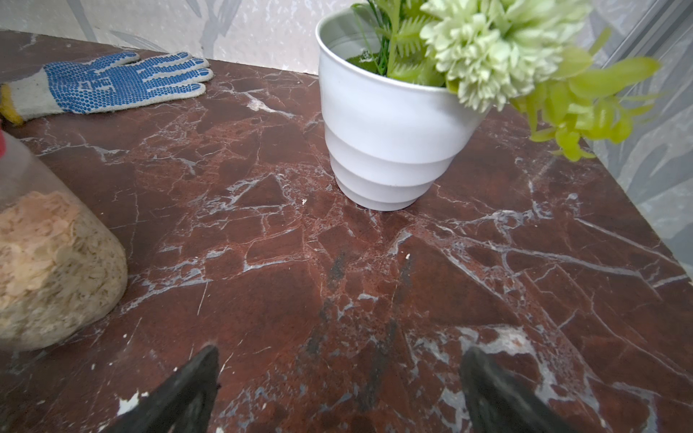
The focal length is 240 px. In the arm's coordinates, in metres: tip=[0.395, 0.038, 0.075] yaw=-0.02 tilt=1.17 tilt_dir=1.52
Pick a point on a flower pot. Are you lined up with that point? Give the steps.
Flower pot: pixel (386, 149)
Going straight down, the gripper lands at: (331, 385)
Offset right in the picture ~ 0.028 m
Offset up in the picture ~ 0.112 m
Picture right, in the arm's axes = (cos(yaw), sin(yaw)) = (cos(-0.02), sin(-0.02)) = (1.000, -0.020)
Picture up, in the arm's axes = (-sin(yaw), cos(yaw)) = (0.020, 1.000)
Move = offset right * picture right + offset up * picture up = 0.028 * (1.000, -0.020) + 0.112 * (0.020, 1.000) = (0.030, 0.111) m
New position = tip + move = (0.395, 0.038) + (0.030, 0.111) = (0.425, 0.149) m
Length of the move = sqrt(0.030**2 + 0.111**2) = 0.115 m
Lined up (within 0.02 m)? 0.115 >= 0.02, so no
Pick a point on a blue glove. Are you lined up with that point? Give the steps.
Blue glove: pixel (120, 82)
Going straight down, the gripper lands at: (331, 385)
Offset right in the picture ~ -0.282 m
Offset up in the picture ~ 0.300 m
Picture right, in the arm's axes = (cos(yaw), sin(yaw)) = (cos(-0.02), sin(-0.02)) = (1.000, -0.020)
Picture up, in the arm's axes = (-sin(yaw), cos(yaw)) = (0.020, 1.000)
Move = offset right * picture right + offset up * picture up = -0.282 * (1.000, -0.020) + 0.300 * (0.020, 1.000) = (-0.276, 0.306) m
New position = tip + move = (0.395, 0.038) + (-0.276, 0.306) = (0.119, 0.344) m
Length of the move = sqrt((-0.276)**2 + 0.306**2) = 0.412 m
Lined up (within 0.02 m)? 0.412 >= 0.02, so no
